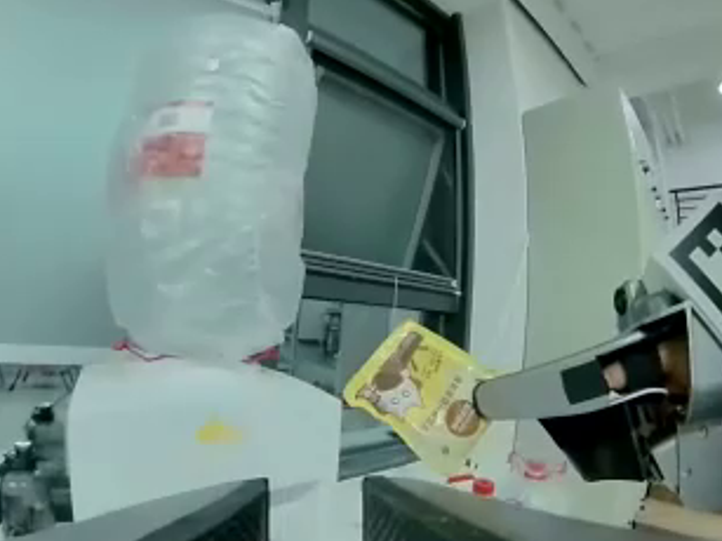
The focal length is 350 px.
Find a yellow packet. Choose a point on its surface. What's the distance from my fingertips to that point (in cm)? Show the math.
Where the fingertips would meet: pixel (344, 473), depth ≈ 11.0 cm
Yellow packet: pixel (419, 382), depth ≈ 23.0 cm
Ahead = object depth - fingertip depth = 23.0 - 11.0 = 12.0 cm
Right of the fingertips ≈ 5.8 cm
Down from the fingertips ≈ -0.6 cm
Straight-line distance = sqrt(ahead^2 + right^2 + down^2) = sqrt(12.0^2 + 5.8^2 + (-0.6)^2) = 13.3 cm
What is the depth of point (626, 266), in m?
0.99
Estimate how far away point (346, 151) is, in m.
1.38
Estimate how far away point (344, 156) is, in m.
1.37
